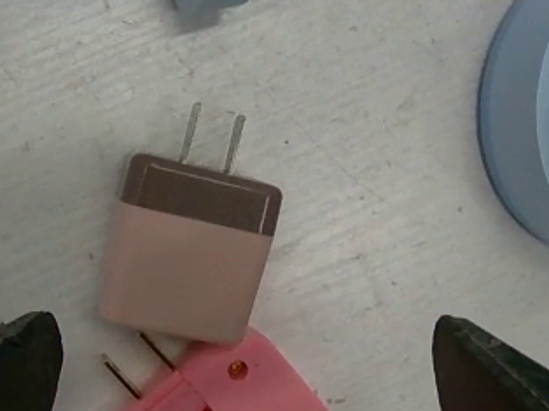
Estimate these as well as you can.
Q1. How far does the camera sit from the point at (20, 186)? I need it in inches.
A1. That's 7.4 inches.

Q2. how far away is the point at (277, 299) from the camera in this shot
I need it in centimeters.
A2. Estimated at 21.1 centimeters.

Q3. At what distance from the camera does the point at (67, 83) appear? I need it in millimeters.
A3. Estimated at 188 millimeters.

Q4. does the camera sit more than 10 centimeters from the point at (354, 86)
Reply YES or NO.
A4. YES

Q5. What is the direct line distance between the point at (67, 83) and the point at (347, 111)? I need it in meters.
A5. About 0.082 meters apart.

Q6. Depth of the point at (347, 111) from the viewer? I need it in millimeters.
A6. Around 212 millimeters.

